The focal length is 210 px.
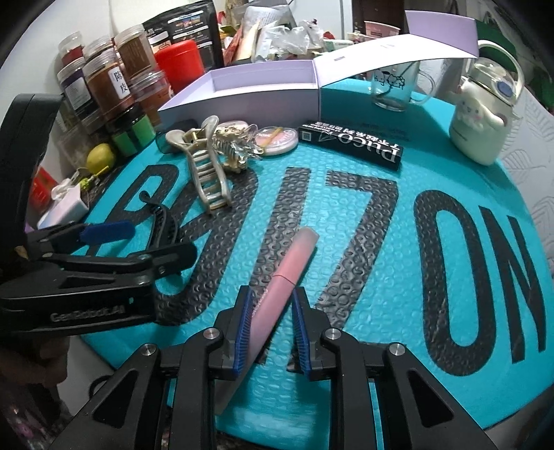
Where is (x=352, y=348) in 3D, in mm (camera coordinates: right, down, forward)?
(30, 42, 67)

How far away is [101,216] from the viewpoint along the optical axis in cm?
20.6

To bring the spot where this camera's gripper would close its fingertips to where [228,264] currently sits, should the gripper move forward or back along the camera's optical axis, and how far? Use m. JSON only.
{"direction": "forward", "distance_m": 0.021}

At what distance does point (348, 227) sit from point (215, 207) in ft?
0.369

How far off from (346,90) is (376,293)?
1.284 feet

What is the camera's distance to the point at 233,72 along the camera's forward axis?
0.350 m

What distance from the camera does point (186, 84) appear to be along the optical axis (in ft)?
1.040

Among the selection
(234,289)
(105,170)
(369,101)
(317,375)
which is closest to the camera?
(317,375)

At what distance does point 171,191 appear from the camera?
0.206 metres

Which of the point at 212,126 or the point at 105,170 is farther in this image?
the point at 105,170

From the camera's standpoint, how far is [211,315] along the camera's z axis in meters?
0.130

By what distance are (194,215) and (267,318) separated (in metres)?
0.117

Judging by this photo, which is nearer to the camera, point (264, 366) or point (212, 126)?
point (264, 366)

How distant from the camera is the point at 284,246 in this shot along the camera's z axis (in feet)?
0.504

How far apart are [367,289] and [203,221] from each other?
0.460ft

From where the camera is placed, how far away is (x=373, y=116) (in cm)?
26.1

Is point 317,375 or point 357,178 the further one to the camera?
point 357,178

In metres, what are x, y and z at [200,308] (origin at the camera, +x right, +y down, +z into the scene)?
(-0.049, 0.049, 0.133)

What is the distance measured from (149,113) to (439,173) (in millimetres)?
448

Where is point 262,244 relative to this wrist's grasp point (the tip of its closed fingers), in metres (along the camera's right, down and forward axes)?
(-0.009, -0.030, 0.027)

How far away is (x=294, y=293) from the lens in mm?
117

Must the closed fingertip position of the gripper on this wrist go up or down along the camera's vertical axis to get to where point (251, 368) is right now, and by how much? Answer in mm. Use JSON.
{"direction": "down", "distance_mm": 42}

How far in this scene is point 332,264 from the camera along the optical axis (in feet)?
0.463

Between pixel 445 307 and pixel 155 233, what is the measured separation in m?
0.228

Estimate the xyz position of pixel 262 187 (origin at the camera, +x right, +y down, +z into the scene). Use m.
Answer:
(-0.009, -0.044, 0.191)

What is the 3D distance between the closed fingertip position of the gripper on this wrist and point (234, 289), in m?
0.028

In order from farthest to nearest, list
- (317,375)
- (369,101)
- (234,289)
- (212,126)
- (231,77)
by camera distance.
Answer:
(231,77) > (369,101) > (212,126) > (234,289) > (317,375)
